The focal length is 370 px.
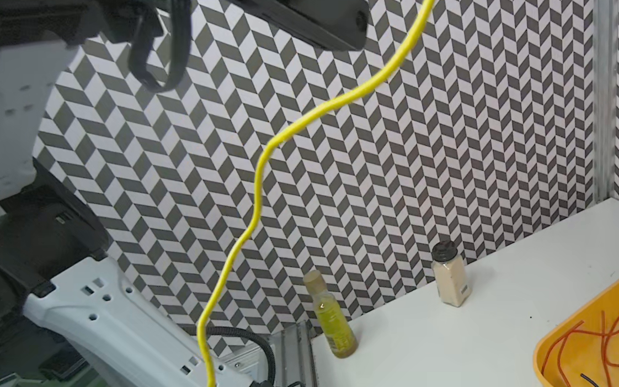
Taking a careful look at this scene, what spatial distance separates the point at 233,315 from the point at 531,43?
742 millimetres

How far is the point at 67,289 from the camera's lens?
14.73 inches

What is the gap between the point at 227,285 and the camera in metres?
0.732

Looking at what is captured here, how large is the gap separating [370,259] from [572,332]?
395 mm

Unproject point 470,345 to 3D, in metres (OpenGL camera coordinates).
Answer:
(0.263, -0.236, -0.543)

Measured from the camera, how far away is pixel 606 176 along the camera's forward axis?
2.311 feet

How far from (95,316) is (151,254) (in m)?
0.337

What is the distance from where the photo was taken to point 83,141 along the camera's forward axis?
65.5 centimetres

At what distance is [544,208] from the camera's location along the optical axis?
28.20 inches

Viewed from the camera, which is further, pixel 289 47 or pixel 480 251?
pixel 480 251

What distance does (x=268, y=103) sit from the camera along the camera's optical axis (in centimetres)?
65.0

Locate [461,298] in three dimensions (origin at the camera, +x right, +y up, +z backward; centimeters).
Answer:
(28.4, -18.5, -63.2)

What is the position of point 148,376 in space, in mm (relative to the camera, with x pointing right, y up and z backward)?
(-140, -160, -381)

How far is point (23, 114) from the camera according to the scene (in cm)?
27.2

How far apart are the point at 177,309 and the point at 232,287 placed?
0.321ft

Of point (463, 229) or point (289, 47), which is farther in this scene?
point (463, 229)

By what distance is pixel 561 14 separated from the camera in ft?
2.040

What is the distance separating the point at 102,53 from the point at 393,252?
52.7cm

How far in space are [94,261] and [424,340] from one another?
0.471 metres

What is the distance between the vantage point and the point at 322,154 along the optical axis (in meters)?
0.675
